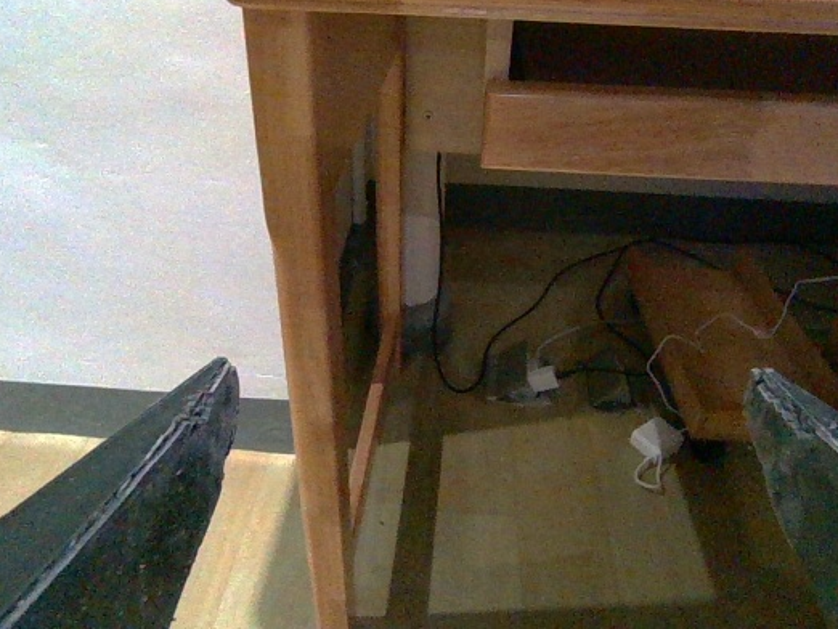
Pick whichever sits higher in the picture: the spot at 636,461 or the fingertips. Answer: the fingertips
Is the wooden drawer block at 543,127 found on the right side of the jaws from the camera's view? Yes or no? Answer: yes
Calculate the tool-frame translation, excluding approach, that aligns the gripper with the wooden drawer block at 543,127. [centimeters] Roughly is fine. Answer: 5 centimeters right, 4 centimeters down
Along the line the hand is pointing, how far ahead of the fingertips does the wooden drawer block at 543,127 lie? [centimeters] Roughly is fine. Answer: 25 centimeters
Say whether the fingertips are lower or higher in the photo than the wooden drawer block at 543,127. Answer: lower
